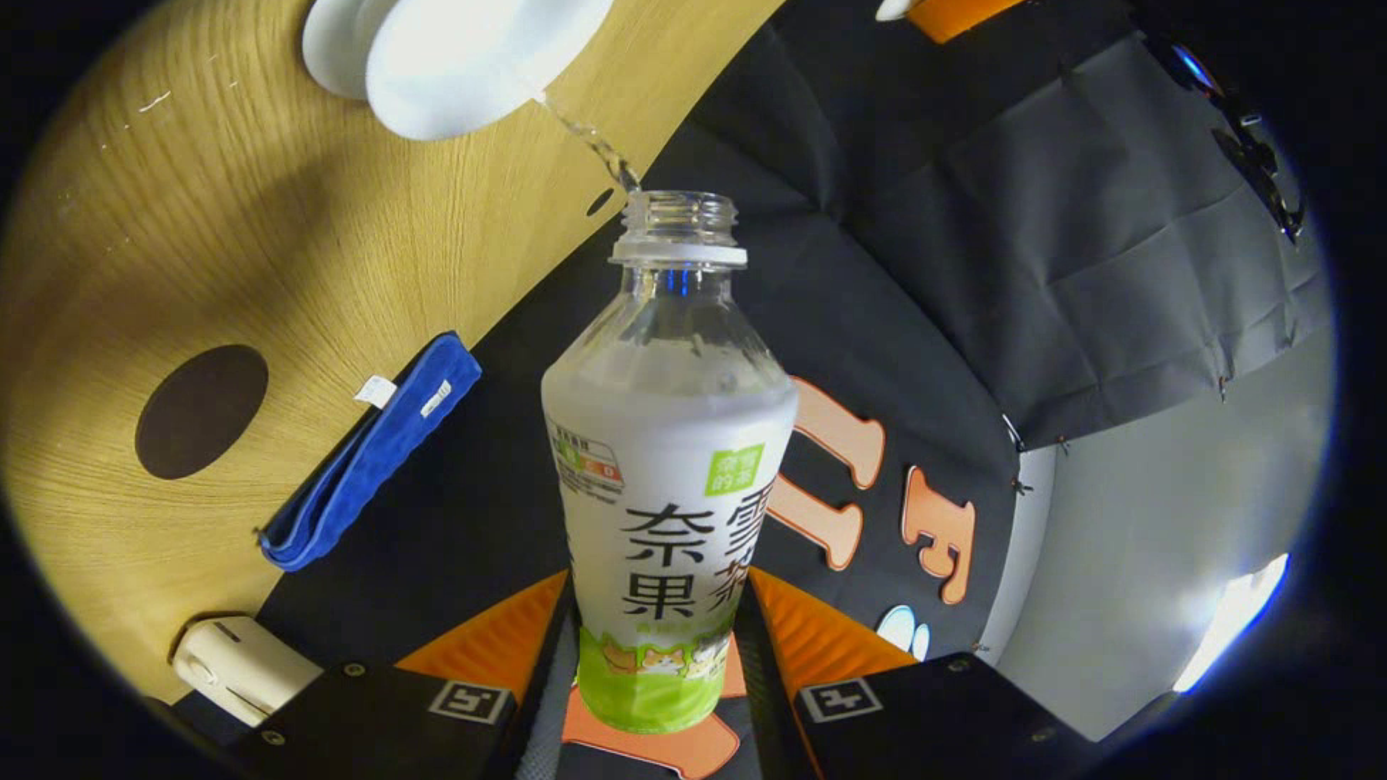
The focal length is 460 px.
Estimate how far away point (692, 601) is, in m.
0.095
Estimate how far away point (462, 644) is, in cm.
8.4
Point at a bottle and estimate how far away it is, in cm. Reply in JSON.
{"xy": [670, 397], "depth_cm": 7.9}
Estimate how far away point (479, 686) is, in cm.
6.5
